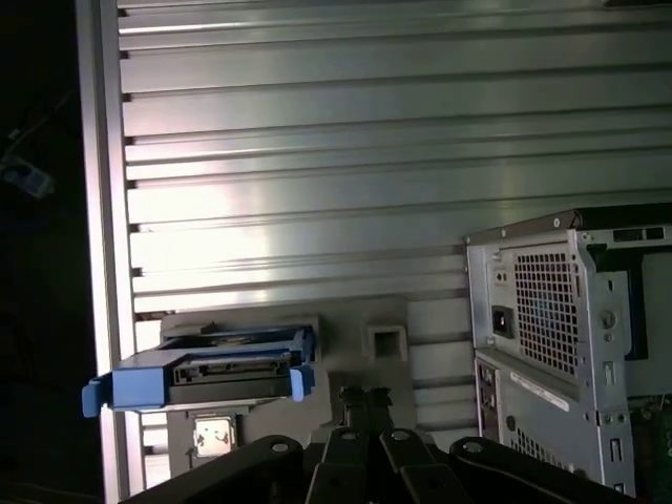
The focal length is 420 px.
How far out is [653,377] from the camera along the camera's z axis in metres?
0.221

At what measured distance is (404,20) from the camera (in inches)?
15.05

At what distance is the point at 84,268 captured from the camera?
1.169m

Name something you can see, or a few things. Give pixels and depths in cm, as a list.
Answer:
- disk (214,375): 21.7 cm

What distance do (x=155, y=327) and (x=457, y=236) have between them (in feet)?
0.928

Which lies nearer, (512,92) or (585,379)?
(585,379)

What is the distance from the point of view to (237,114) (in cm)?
37.6

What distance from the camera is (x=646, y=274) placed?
0.221 metres

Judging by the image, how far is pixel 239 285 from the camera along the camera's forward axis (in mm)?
372

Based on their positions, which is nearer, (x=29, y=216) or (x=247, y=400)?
(x=247, y=400)

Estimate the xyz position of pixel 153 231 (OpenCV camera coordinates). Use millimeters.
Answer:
(-163, -23, 371)

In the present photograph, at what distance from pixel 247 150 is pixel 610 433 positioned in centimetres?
33.2

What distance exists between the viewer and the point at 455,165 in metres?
0.381

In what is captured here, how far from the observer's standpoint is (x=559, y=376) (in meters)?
0.259

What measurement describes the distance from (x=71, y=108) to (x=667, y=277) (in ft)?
4.629

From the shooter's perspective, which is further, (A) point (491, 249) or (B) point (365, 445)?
(A) point (491, 249)

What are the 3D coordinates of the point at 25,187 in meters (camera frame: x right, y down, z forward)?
(-0.871, -0.196, 1.153)

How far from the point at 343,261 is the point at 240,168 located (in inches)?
4.94
